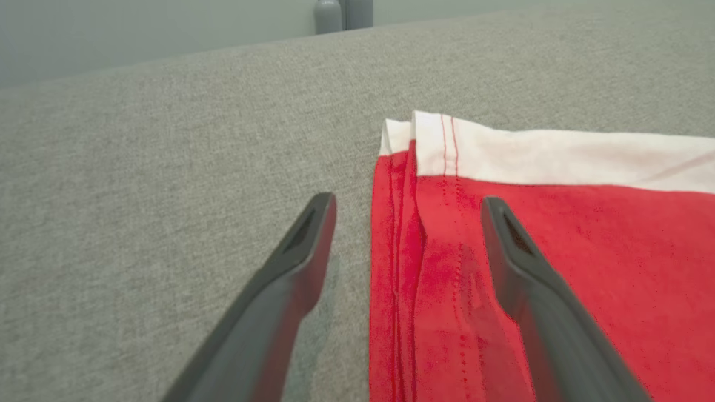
Please report the distance between the lens and the spot at [275, 328]. Tell me briefly.
Looks like 6.9 centimetres.
Please report the distance between the lens and the spot at [646, 232]. Tell me briefly.
Looks like 12.4 centimetres.
Please report the distance between the lens and the spot at [592, 325]. Tell me briefly.
Looks like 6.3 centimetres.
Please report the distance between the lens and the spot at [656, 244]. Tell me briefly.
Looks like 12.1 centimetres.
Please report the distance between the lens and the spot at [36, 182]. Tell me briefly.
Looks like 14.4 centimetres.
